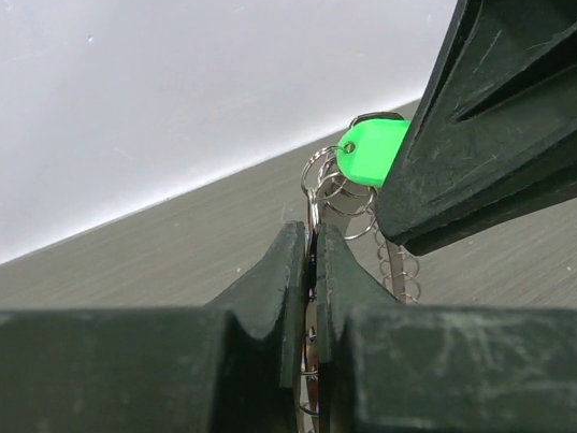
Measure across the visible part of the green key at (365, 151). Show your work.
Physical span ≈ 2.1 cm
Endpoints: (353, 180), (380, 119)
Span in the image = √((380 - 353)² + (180 - 119)²) = 67 px
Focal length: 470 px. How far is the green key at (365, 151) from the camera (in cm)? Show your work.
Depth = focal length · physical span / span in the image = 470 · 2.1 / 67 = 14.7 cm
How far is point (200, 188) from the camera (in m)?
0.670
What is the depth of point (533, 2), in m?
0.125
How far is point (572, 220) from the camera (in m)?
0.468
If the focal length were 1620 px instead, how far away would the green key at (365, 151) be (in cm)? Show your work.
Depth = focal length · physical span / span in the image = 1620 · 2.1 / 67 = 50.8 cm
